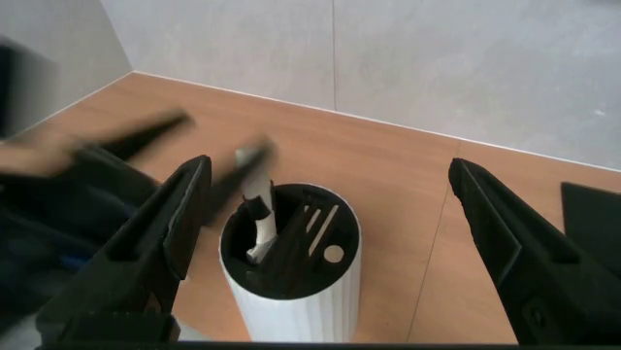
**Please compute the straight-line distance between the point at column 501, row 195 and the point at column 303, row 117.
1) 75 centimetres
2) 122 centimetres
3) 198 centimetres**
1)

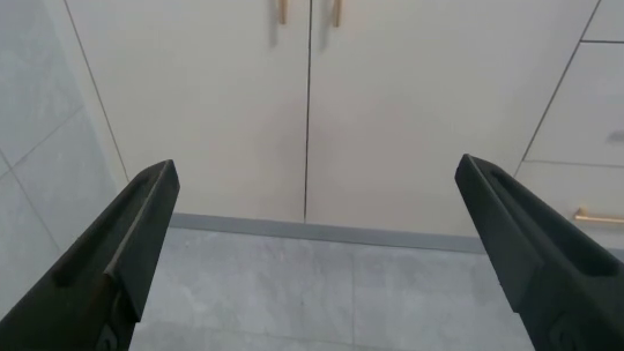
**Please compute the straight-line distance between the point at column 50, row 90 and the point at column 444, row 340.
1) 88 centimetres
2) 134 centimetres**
1)

